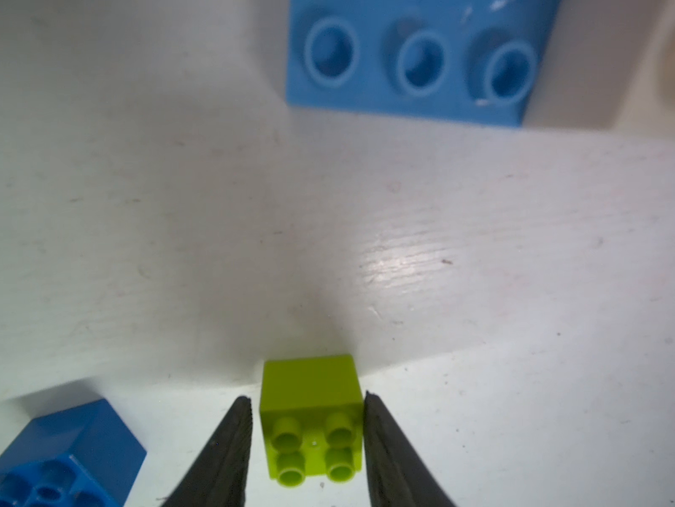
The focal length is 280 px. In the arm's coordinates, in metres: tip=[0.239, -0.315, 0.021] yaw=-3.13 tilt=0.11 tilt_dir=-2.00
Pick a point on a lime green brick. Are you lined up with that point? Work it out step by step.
Lime green brick: at (310, 421)
Spot straight below the gripper: (310, 411)
Gap right in the picture ≈ 0.000 m
Gap up in the picture ≈ 0.005 m, ignoring height (the point only appears below the landing spot because of the viewpoint)
Picture right, in the arm's axes = (cos(yaw), sin(yaw)) = (cos(-3.13), sin(-3.13)) = (-1.000, -0.012)
Picture up, in the arm's axes = (-sin(yaw), cos(yaw)) = (0.012, -1.000)
Move = gap right * picture right + gap up * picture up = 0.000 * (-1.000, -0.012) + 0.005 * (0.012, -1.000) = (0.000, -0.005) m
Target = tip + move = (0.239, -0.315) + (0.000, -0.005) = (0.239, -0.320) m
Length of the move = sqrt(0.000^2 + (-0.005)^2) = 0.005 m
Lined up (within 0.02 m)? 0.005 < 0.02, so yes
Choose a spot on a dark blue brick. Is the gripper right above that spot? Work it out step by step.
Dark blue brick: at (66, 456)
Spot straight below the gripper: (310, 411)
Gap right in the picture ≈ -0.077 m
Gap up in the picture ≈ -0.006 m
Picture right, in the arm's axes = (cos(yaw), sin(yaw)) = (cos(-3.13), sin(-3.13)) = (-1.000, -0.012)
Picture up, in the arm's axes = (-sin(yaw), cos(yaw)) = (0.012, -1.000)
Move = gap right * picture right + gap up * picture up = -0.077 * (-1.000, -0.012) + (-0.006) * (0.012, -1.000) = (0.077, 0.007) m
Target = tip + move = (0.239, -0.315) + (0.077, 0.007) = (0.316, -0.308) m
Length of the move = sqrt(0.077^2 + 0.007^2) = 0.077 m
Lined up (within 0.02 m)? 0.077 >= 0.02, so no
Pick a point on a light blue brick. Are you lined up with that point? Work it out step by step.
Light blue brick: at (413, 62)
Spot straight below the gripper: (310, 411)
Gap right in the picture ≈ 0.024 m
Gap up in the picture ≈ 0.095 m
Picture right, in the arm's axes = (cos(yaw), sin(yaw)) = (cos(-3.13), sin(-3.13)) = (-1.000, -0.012)
Picture up, in the arm's axes = (-sin(yaw), cos(yaw)) = (0.012, -1.000)
Move = gap right * picture right + gap up * picture up = 0.024 * (-1.000, -0.012) + 0.095 * (0.012, -1.000) = (-0.023, -0.095) m
Target = tip + move = (0.239, -0.315) + (-0.023, -0.095) = (0.216, -0.410) m
Length of the move = sqrt((-0.023)^2 + (-0.095)^2) = 0.098 m
Lined up (within 0.02 m)? 0.098 >= 0.02, so no
